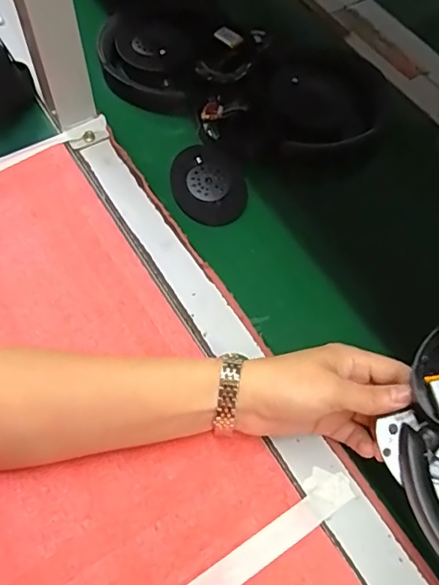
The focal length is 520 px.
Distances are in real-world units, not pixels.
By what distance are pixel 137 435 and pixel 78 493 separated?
0.061 metres

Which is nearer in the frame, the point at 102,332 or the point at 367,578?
the point at 367,578

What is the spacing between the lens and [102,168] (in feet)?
1.701

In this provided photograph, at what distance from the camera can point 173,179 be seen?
501mm

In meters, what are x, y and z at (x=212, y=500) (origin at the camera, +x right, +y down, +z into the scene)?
(-0.005, 0.143, 0.350)

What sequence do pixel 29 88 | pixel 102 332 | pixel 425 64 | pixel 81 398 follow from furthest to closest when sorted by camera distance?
pixel 425 64 → pixel 29 88 → pixel 102 332 → pixel 81 398

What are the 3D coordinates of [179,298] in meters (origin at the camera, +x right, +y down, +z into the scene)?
(-0.035, 0.005, 0.441)

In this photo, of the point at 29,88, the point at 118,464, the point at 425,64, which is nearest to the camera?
the point at 118,464

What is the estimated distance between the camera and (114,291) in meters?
0.435

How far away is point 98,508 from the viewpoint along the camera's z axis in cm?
34.5

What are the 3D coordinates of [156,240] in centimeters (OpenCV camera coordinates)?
(-5.8, -4.7, 47.6)

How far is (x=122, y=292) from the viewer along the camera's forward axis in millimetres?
434

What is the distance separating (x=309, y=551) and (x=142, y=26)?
0.542m

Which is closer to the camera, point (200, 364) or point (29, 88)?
point (200, 364)

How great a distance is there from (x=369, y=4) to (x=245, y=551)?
0.624 m

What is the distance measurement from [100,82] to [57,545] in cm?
45.2

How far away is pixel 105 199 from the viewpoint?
0.492 m

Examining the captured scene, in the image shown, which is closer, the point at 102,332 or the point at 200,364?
the point at 200,364

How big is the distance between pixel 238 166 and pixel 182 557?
0.344 meters

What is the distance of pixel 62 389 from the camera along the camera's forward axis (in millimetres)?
325

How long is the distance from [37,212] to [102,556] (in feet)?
0.965

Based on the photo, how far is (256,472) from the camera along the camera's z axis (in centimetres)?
35.9

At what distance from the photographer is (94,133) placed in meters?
0.528
